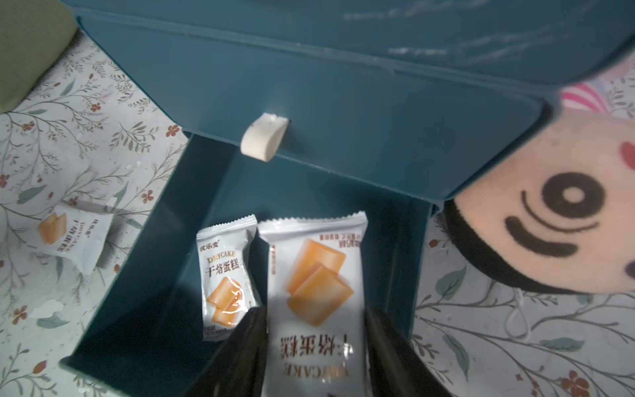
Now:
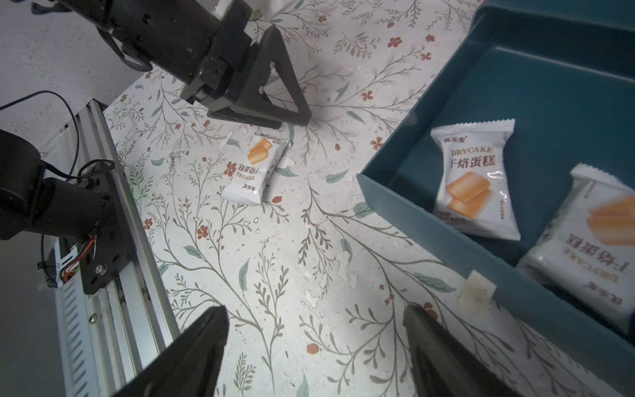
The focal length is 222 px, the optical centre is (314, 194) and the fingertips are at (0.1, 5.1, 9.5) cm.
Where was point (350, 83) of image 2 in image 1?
[129, 184]
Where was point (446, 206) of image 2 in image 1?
[211, 320]
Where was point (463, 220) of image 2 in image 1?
[225, 330]
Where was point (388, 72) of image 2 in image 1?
[168, 166]
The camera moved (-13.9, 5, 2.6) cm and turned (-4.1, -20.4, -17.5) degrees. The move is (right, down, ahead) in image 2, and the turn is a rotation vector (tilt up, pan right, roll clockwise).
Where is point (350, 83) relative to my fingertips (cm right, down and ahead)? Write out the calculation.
Match in image 1: (129, 184)
Lens distortion: small
Corrected for the turn = (129, 184) rotated by (4.1, 20.4, 17.5) degrees = (245, 136)
Shift in x = 245 − 350 = -105 px
Pixels from centre = 245 − 314 = -69 px
Depth = (focal length × move right − pixels from centre × move ahead) / shift = (222 × (-13.9) − (-69) × 2.6) / (-105) = (-3085.8 − (-179.4)) / (-105) = -2906.4 / (-105) = 27.7 cm
Right of the camera ≈ 4.5 cm
Down from the camera ≈ -13.0 cm
From the fingertips = (right, down, depth) − fingertips = (4.5, -13.0, 27.7) − (0.1, 5.1, 9.5) = (4.4, -18.1, 18.2) cm
Between the fingers? no
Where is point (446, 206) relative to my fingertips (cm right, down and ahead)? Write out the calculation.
Match in image 1: (211, 320)
Lens distortion: small
Corrected for the turn = (211, 320) rotated by (4.1, 20.4, 17.5) degrees = (272, 267)
Shift in x = 272 − 446 = -174 px
Pixels from centre = 272 − 314 = -42 px
Depth = (focal length × move right − pixels from centre × move ahead) / shift = (222 × (-13.9) − (-42) × 2.6) / (-174) = (-3085.8 − (-109.2)) / (-174) = -2976.6 / (-174) = 17.1 cm
Right of the camera = (x − centre x) × depth / focal length = (446 − 314) × 17.1 / 222 = 10.2 cm
Down from the camera = (y − centre y) × depth / focal length = (206 − 194) × 17.1 / 222 = 0.9 cm
From the fingertips = (right, down, depth) − fingertips = (10.2, 0.9, 17.1) − (0.1, 5.1, 9.5) = (10.1, -4.2, 7.6) cm
Between the fingers? no
